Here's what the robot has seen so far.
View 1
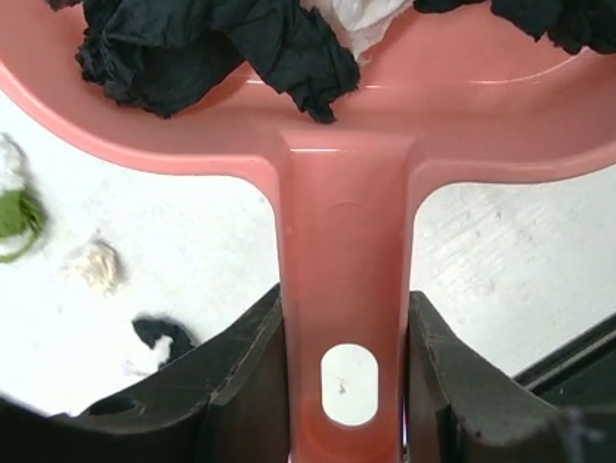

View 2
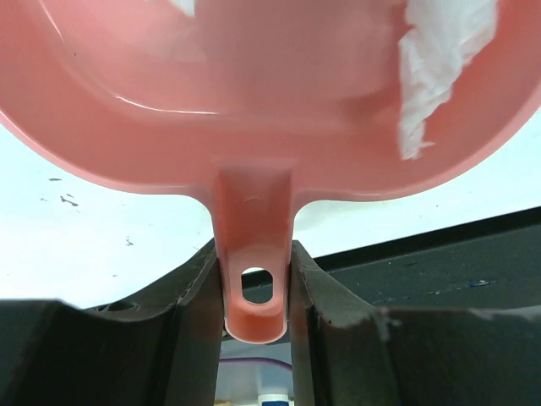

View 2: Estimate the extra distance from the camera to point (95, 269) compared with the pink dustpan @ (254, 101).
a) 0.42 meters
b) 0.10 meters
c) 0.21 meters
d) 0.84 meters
b
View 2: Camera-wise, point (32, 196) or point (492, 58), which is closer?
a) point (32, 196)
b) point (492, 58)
b
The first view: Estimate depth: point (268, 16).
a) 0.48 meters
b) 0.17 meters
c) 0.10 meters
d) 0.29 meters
c
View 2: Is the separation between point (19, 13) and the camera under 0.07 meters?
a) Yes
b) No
b
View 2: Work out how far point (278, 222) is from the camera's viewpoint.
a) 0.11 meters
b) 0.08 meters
a
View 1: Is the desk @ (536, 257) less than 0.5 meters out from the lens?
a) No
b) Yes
b
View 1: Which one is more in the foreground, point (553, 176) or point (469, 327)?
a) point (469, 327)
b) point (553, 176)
b
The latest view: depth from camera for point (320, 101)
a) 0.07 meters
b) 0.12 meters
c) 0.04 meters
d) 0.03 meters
b
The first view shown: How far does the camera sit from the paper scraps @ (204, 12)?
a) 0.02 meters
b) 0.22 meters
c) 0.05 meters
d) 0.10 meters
d
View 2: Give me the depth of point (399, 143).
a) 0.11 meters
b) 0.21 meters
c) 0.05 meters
a
